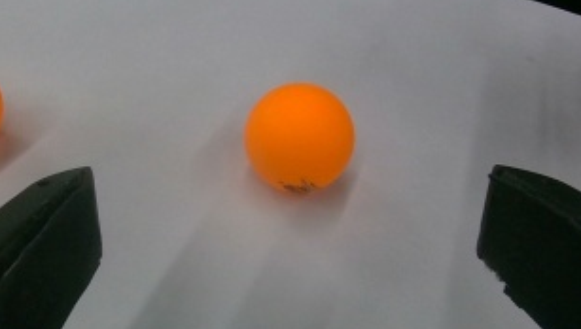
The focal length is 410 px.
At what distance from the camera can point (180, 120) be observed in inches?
6.96

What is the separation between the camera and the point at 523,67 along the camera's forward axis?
0.824 ft

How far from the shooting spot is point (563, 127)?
0.718 feet

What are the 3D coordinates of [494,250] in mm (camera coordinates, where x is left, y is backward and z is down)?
(-39, -84, 17)

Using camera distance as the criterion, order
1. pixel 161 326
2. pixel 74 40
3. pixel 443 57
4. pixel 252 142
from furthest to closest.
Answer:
pixel 443 57 → pixel 74 40 → pixel 252 142 → pixel 161 326

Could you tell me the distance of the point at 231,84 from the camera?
198 millimetres

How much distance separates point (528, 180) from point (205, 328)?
0.09 metres

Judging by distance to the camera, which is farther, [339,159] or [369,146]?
[369,146]

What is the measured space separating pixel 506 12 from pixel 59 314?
32.0cm

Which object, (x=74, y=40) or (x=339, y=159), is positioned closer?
(x=339, y=159)

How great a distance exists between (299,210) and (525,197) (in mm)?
90

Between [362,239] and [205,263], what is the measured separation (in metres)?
0.06

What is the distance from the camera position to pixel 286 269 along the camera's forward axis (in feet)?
0.46

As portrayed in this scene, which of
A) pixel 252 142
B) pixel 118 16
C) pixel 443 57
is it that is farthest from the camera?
pixel 443 57

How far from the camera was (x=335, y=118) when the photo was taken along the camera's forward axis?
5.54 inches

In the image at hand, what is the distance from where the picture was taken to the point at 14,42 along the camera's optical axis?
19.2 cm

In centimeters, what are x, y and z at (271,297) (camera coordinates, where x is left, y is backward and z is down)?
(0.7, -13.3, 4.3)

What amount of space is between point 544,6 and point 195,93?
26.5 centimetres

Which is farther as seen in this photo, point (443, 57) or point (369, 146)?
point (443, 57)

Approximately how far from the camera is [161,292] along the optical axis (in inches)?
5.00

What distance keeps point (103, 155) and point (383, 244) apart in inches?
4.44

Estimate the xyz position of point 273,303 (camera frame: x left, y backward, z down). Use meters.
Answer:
(0.006, -0.132, 0.044)

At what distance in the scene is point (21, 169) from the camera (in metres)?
0.15
